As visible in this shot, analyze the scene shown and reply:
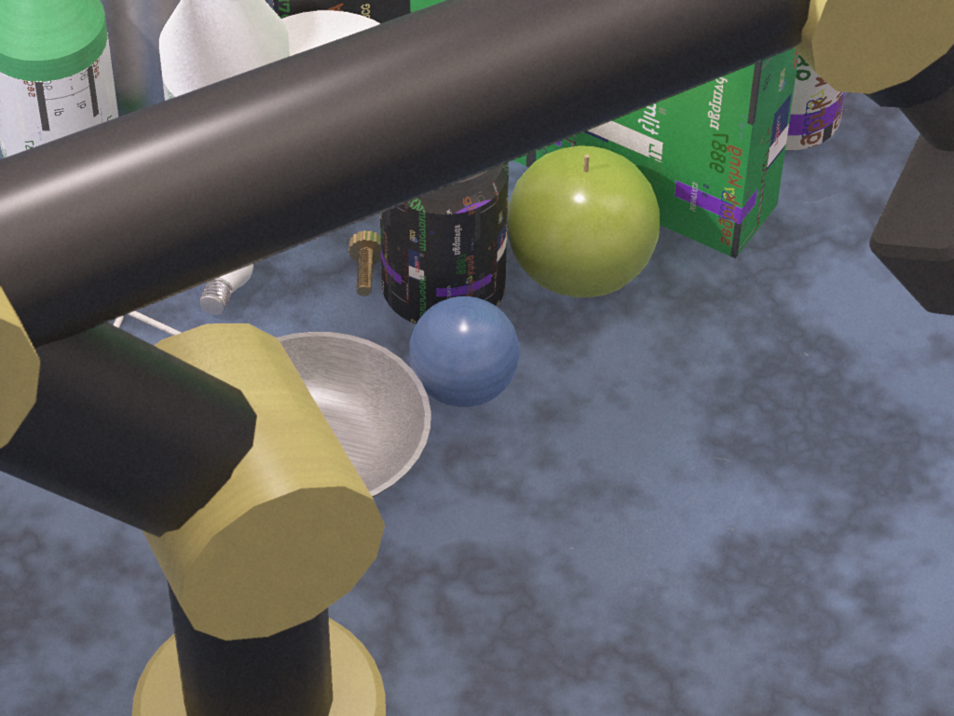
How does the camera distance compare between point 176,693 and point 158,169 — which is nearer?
point 158,169

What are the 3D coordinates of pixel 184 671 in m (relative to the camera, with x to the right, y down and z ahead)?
(-0.122, 0.131, 1.038)

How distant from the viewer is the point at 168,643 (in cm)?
110.4

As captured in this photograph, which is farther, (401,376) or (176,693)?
(401,376)

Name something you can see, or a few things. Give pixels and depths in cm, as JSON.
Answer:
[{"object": "bolt", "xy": [366, 257], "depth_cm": 129.3}]

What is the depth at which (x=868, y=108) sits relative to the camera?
4.567 ft

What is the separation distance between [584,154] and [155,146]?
45.2 centimetres

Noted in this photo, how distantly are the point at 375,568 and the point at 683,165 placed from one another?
0.902ft

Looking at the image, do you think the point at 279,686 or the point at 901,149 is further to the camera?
the point at 901,149

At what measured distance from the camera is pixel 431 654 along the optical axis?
1.143 metres

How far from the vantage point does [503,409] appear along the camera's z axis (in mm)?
1242

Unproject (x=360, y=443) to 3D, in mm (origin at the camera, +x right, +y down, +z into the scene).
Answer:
(-57, 42, 1221)

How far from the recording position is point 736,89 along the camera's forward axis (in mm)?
1231

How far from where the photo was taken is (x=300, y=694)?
1037 mm

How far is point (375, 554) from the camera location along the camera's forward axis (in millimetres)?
967

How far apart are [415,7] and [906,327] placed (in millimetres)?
308

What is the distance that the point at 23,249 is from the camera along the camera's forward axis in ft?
2.665

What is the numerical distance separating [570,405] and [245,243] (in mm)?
409
